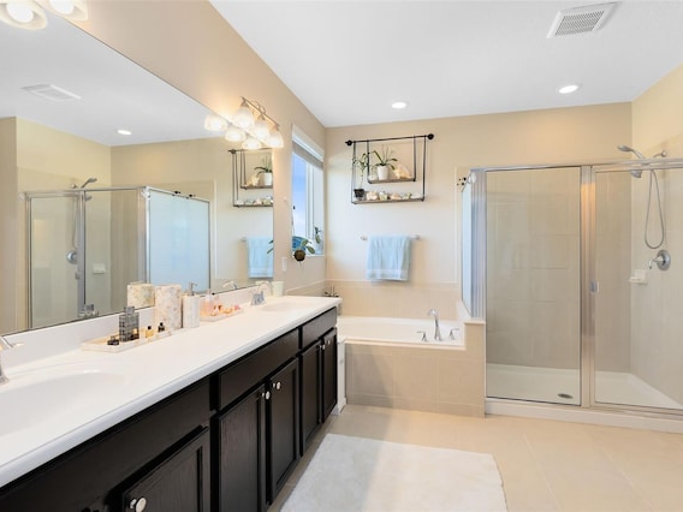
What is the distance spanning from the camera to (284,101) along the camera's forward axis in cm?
278

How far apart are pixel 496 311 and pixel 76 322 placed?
2.98 m

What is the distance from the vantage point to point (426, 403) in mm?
2558

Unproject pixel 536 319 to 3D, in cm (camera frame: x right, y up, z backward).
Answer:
(177, -57, -301)

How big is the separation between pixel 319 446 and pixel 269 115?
2.30 meters

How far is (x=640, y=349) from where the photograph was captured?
2.73 m

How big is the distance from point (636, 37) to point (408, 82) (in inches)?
58.3

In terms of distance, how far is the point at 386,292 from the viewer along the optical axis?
3553 millimetres

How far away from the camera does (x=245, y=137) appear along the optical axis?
2196mm

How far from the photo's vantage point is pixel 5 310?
3.42 ft

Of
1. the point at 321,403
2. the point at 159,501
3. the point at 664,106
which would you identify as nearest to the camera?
the point at 159,501

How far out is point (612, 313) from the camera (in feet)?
8.88

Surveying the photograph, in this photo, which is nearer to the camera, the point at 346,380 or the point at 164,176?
the point at 164,176

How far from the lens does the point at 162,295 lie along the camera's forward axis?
150 centimetres

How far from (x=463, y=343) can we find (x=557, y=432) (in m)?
0.81

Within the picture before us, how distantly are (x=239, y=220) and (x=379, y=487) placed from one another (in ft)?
5.57

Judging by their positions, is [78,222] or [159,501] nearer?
[159,501]

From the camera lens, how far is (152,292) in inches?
60.0

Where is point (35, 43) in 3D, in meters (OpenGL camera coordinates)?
(-0.98, 0.68, -1.13)

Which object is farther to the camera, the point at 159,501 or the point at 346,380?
the point at 346,380

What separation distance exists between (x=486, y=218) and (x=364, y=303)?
1.56 meters

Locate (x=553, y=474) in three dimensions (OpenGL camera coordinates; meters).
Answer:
(1.16, -1.19, -1.81)

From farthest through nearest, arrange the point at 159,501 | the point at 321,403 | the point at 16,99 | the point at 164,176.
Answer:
the point at 321,403 → the point at 164,176 → the point at 16,99 → the point at 159,501
